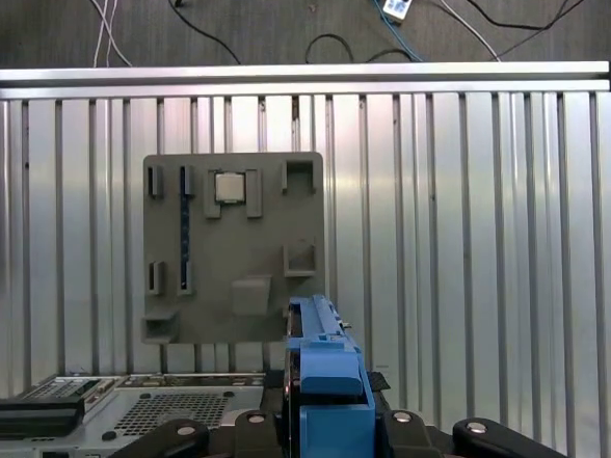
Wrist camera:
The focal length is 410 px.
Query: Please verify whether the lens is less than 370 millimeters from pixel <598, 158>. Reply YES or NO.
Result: NO.
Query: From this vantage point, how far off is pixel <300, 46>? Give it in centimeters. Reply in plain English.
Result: From the viewpoint of this photo, pixel <300, 46> is 135.0 centimeters away.
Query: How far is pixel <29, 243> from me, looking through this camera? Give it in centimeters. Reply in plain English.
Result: The depth of pixel <29, 243> is 47.2 centimeters.
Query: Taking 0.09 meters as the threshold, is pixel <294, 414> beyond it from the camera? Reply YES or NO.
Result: YES.
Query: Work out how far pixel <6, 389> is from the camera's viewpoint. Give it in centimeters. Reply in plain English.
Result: The depth of pixel <6, 389> is 46.5 centimeters.
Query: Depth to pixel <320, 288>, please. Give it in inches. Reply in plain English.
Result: Pixel <320, 288> sits 18.8 inches from the camera.
